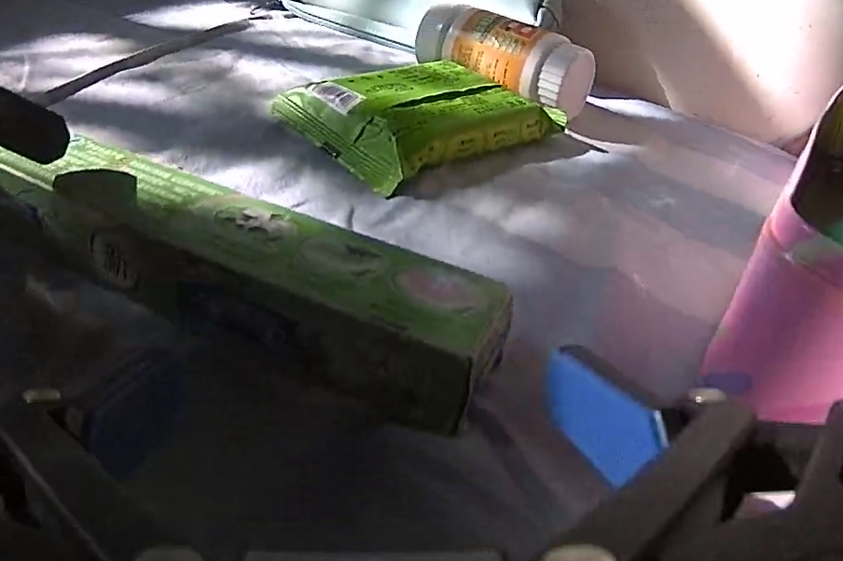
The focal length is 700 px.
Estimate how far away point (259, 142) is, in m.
0.32
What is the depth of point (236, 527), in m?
0.15
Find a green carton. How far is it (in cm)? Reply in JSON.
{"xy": [404, 331], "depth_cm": 15.9}
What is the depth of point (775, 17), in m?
0.39
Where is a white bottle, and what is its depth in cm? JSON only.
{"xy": [523, 58], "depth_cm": 37.6}
